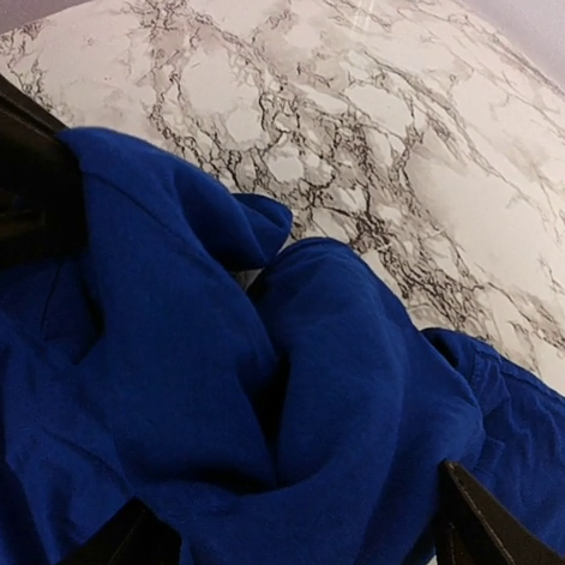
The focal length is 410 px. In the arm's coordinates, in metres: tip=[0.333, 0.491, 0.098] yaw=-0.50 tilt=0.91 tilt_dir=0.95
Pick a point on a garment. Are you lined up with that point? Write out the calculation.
Garment: pixel (118, 416)
Where the gripper would land if it went straight down: (273, 484)
Offset right in the image ≈ -0.039 m
Offset up in the image ≈ 0.014 m
Image right, in the arm's axes = (cos(yaw), sin(yaw)) = (cos(-0.50), sin(-0.50)) = (0.878, -0.479)
Image up, in the arm's axes = (-sin(yaw), cos(yaw)) = (0.479, 0.878)
Move = offset right · image right + offset up · image up = -0.039 · (0.878, -0.479) + 0.014 · (0.479, 0.878) = (-0.028, 0.031) m
Target = tip + move = (0.333, 0.491) + (-0.028, 0.031) = (0.305, 0.522) m
Distance to move = √((-0.028)² + 0.031²) = 0.042 m
Lined up (within 0.02 m)? 0.042 ≥ 0.02, so no
